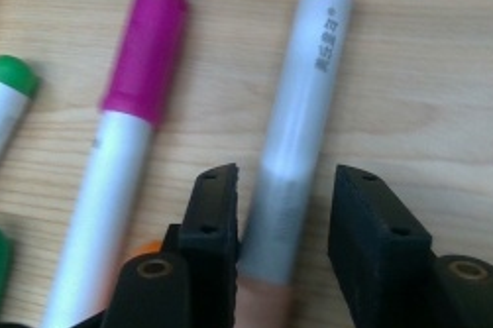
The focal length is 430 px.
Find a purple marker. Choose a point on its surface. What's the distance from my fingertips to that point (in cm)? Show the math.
Where the fingertips would meet: pixel (276, 207), depth ~ 11.2 cm
Purple marker: pixel (134, 99), depth ~ 11.7 cm
Ahead = object depth - fingertip depth = 11.7 - 11.2 = 0.5 cm
Right of the fingertips ~ -3.8 cm
Down from the fingertips ~ -2.9 cm
Straight-line distance = sqrt(ahead**2 + right**2 + down**2) = sqrt(0.5**2 + (-3.8)**2 + (-2.9)**2) = 4.8 cm
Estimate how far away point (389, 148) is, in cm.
11.8
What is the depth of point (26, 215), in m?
0.131
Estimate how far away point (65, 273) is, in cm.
11.0
